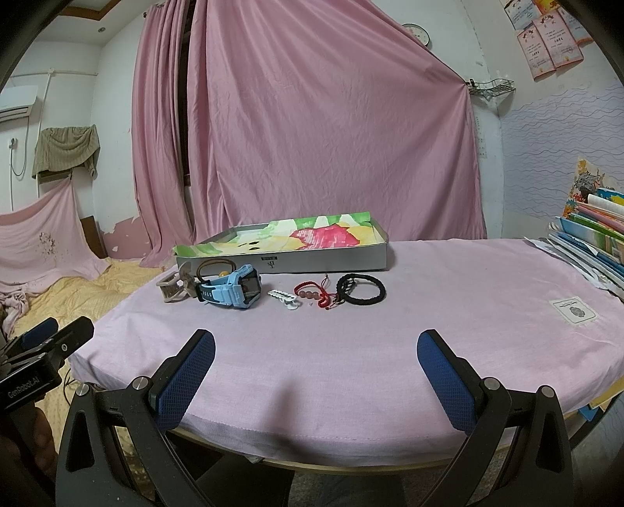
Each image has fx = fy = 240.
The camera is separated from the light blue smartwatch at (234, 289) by 245 millimetres.
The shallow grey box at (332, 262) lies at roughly 324 millimetres from the camera.
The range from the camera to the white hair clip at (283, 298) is 266 millimetres.
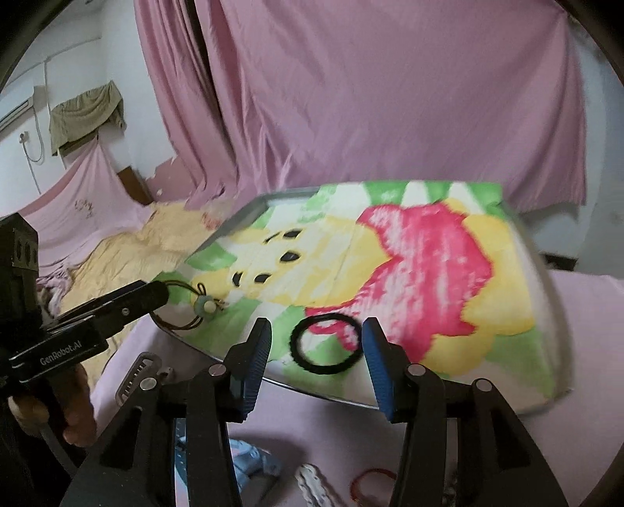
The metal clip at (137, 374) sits 148 millimetres from the camera.
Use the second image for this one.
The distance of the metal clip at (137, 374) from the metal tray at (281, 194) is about 304 millimetres.
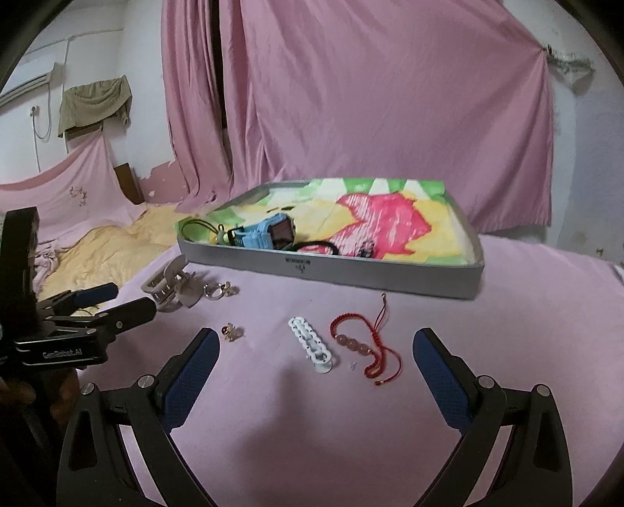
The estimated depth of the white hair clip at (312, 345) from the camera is 164 millimetres.
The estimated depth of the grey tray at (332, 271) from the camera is 211 millimetres.
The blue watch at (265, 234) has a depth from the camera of 243 millimetres.
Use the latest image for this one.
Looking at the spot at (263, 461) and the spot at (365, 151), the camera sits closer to the spot at (263, 461).
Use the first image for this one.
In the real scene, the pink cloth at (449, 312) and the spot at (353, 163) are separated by 1028 millimetres, point to point.
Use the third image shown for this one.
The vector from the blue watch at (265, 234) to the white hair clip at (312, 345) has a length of 128 millimetres.
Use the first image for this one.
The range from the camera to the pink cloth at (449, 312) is 210 millimetres.
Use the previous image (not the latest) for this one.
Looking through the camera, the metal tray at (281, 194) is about 352 millimetres away.
